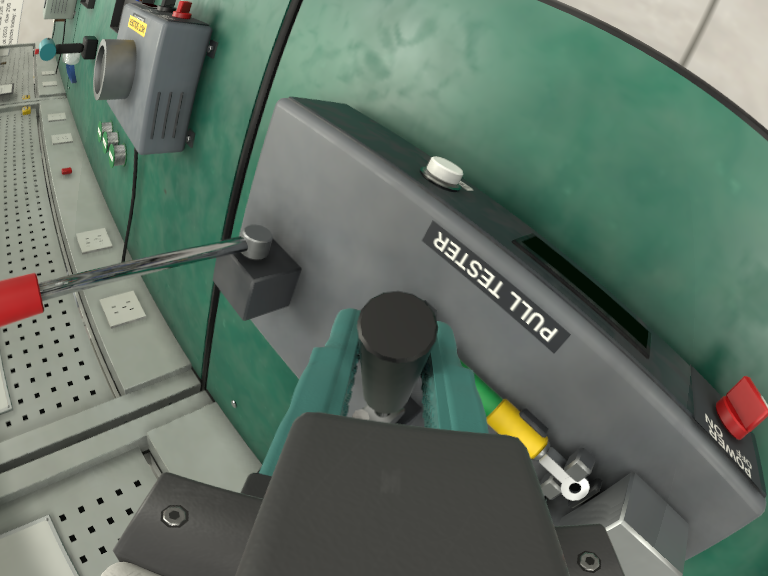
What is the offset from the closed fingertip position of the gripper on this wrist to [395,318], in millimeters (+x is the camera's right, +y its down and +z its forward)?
(0, -9, -42)

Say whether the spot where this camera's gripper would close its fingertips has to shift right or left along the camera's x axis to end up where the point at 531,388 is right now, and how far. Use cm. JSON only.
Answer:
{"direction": "right", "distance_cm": 7.4}

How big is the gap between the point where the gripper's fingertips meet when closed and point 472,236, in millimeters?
70

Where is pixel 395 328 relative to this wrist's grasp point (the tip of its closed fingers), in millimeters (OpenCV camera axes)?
(0, -6, -44)

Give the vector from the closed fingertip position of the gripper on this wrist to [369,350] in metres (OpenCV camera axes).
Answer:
(-0.008, 0.000, -0.048)

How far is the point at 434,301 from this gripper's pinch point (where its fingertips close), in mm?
61

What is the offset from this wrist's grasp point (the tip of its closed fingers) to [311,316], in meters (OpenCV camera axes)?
(-0.059, 0.002, 0.127)

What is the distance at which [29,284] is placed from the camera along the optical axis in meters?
0.14

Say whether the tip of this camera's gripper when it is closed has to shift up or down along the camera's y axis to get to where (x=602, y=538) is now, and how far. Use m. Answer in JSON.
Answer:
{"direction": "down", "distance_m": 0.025}

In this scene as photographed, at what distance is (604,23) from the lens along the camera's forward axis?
18.7cm

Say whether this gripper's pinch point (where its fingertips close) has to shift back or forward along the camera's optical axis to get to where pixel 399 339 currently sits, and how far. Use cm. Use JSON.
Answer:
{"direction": "back", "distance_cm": 4.6}

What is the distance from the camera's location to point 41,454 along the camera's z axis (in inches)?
17.69

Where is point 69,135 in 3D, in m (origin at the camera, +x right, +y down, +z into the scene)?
(-1.203, -0.583, 1.099)

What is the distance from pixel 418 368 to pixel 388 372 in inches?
0.42

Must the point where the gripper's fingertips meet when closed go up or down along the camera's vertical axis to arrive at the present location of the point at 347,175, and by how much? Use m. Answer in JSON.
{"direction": "up", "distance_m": 0.090}

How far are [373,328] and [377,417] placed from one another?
0.10 metres

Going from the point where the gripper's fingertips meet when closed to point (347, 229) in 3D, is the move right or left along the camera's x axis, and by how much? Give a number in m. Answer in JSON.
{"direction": "left", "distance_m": 0.027}

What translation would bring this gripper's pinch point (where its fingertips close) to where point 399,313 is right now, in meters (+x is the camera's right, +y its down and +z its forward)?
(0.001, -0.011, -0.041)

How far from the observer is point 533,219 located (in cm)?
25.2
